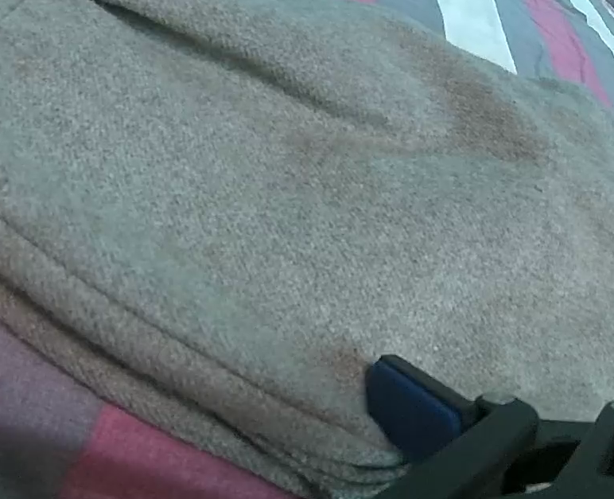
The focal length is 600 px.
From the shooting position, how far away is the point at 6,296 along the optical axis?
116 mm

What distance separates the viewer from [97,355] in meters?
0.12

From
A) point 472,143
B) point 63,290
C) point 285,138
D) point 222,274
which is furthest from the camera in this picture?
point 472,143

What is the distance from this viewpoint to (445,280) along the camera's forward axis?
0.522 ft

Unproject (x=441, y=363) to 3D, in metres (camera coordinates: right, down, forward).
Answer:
(0.035, 0.028, 0.145)

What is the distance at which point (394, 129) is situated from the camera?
193 mm

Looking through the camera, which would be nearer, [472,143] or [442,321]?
[442,321]

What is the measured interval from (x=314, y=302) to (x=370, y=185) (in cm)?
4.6

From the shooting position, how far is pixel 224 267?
13.4 centimetres

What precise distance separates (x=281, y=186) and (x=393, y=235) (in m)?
0.03

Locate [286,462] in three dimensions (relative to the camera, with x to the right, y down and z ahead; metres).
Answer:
(-0.003, 0.046, 0.122)

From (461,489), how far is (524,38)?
1.337ft

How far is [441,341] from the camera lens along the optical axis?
5.86 inches

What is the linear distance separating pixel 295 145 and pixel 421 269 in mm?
51

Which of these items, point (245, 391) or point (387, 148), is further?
point (387, 148)

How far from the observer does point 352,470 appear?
12.2cm

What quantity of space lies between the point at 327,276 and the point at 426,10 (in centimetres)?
27.6

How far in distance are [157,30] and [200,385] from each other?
110mm

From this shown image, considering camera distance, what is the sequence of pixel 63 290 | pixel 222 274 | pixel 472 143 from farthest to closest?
1. pixel 472 143
2. pixel 222 274
3. pixel 63 290

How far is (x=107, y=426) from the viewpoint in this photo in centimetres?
11.7

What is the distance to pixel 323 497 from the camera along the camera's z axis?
0.409 feet

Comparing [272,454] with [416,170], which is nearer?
[272,454]

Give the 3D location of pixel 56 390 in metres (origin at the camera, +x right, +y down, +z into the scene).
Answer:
(-0.053, 0.031, 0.117)
